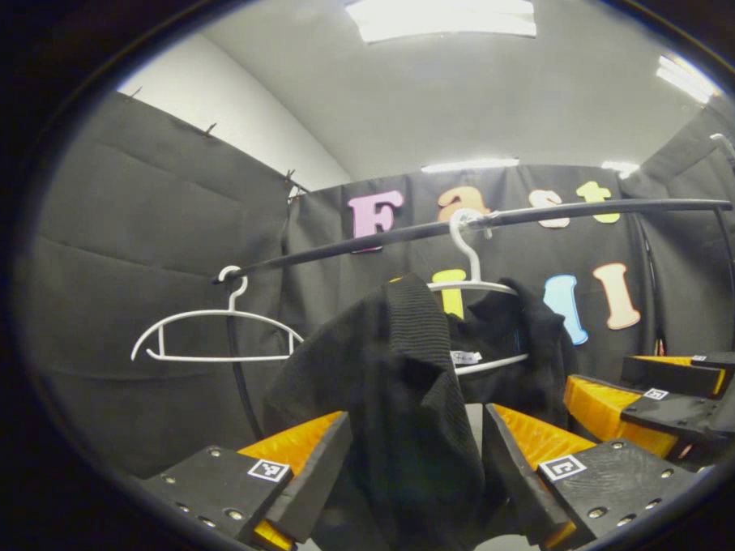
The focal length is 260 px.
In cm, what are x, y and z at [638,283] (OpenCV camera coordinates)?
(119.4, 2.7, 67.5)

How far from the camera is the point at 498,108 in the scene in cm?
176.7

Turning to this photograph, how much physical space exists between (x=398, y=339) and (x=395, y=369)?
35 millimetres

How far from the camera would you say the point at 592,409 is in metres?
0.07

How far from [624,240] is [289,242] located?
5.610ft

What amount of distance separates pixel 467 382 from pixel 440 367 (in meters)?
0.14

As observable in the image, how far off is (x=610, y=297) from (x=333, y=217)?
1429mm

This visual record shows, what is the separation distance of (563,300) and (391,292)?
0.97m

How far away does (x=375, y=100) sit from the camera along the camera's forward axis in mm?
1976

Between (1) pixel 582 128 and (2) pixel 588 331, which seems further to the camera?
(1) pixel 582 128

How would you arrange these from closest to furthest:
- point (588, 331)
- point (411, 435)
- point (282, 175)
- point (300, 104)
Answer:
point (411, 435) < point (588, 331) < point (282, 175) < point (300, 104)

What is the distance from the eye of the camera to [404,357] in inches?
7.01

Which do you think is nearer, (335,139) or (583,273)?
(583,273)

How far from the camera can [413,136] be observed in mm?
2404

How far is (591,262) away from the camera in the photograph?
810mm

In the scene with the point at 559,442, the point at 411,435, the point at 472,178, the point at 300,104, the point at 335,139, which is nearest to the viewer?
the point at 559,442

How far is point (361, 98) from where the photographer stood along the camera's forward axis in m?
1.96

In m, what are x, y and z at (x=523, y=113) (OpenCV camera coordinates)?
(1.403, -1.850, 1.713)

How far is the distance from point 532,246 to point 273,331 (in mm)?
1230

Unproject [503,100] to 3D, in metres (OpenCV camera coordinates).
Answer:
(1.156, -1.913, 1.648)

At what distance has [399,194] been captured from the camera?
1271mm

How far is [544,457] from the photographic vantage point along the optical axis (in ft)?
0.19

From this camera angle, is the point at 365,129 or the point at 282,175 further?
the point at 365,129
